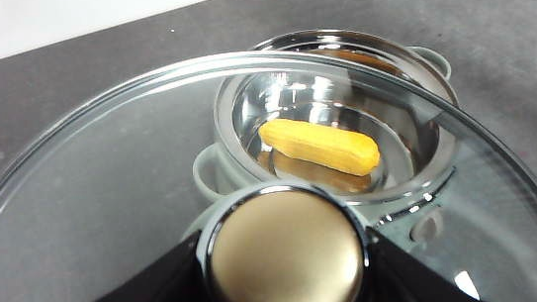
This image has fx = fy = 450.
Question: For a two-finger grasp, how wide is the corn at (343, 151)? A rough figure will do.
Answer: 4 centimeters

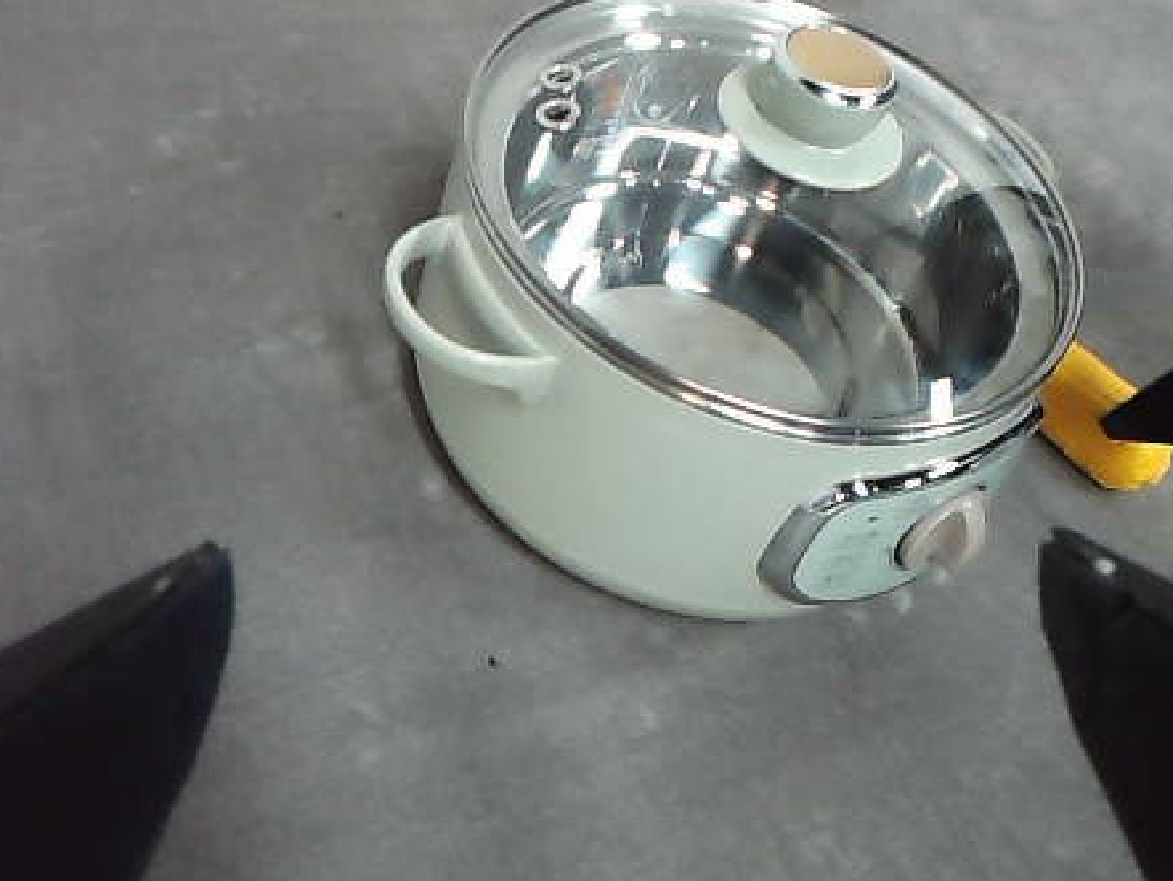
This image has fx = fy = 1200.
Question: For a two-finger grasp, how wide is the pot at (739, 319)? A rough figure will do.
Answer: 22 centimeters

